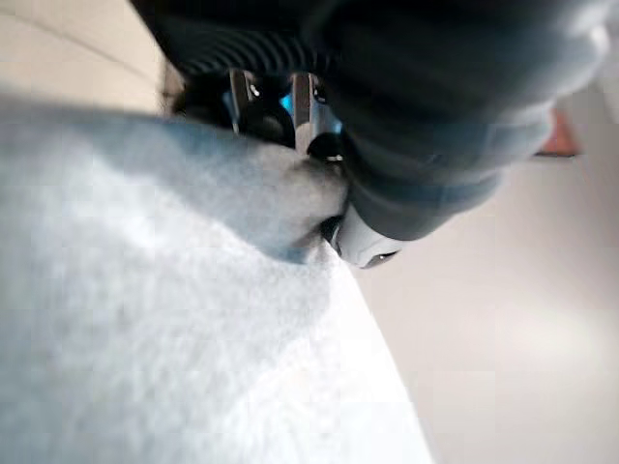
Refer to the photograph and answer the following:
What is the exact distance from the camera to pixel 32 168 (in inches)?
2.40

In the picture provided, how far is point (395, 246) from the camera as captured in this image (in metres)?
0.087

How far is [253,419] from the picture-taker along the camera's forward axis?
0.072 m

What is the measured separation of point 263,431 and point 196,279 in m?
0.041

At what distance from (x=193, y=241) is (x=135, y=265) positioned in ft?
0.049

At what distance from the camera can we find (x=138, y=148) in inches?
2.81

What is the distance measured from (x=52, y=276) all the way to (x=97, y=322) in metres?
0.013

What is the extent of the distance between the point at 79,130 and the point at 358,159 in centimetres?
6.3

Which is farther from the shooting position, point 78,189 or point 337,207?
point 337,207

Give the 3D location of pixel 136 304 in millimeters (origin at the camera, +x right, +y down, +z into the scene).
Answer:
(-41, 15, 66)

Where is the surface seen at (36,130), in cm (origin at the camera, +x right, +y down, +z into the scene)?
(-6.0, -2.3, 6.2)

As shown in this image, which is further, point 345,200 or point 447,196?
point 345,200

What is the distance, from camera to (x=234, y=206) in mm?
86

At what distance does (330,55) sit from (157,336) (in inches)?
2.75

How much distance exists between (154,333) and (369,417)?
72 millimetres

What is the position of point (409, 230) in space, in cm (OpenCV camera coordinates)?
(2.4, -0.3, 7.8)

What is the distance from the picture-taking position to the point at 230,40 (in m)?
0.059

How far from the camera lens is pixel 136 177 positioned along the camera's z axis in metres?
0.072

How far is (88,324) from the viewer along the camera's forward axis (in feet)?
0.200

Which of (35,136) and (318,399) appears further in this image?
(318,399)

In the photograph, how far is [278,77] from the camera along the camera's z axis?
9.5cm
